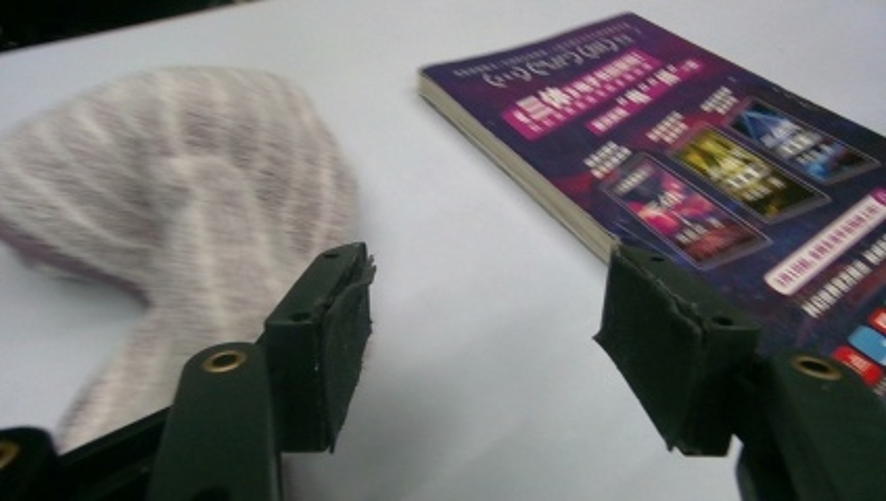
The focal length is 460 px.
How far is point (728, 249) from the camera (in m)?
0.19
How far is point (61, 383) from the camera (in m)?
0.16
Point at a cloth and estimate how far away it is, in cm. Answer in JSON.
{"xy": [178, 197], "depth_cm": 14.0}
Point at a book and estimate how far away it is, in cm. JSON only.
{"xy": [690, 157], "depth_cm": 23.1}
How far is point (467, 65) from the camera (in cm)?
27.7
